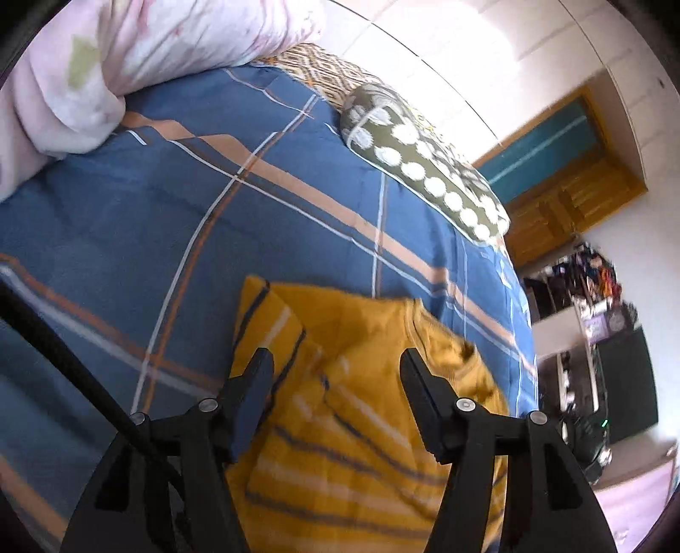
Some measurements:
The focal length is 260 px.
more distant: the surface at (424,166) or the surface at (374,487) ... the surface at (424,166)
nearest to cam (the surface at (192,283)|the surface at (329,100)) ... the surface at (192,283)
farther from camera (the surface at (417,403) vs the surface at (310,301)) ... the surface at (310,301)
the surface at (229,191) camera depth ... 23.9cm
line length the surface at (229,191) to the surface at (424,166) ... 33.2cm
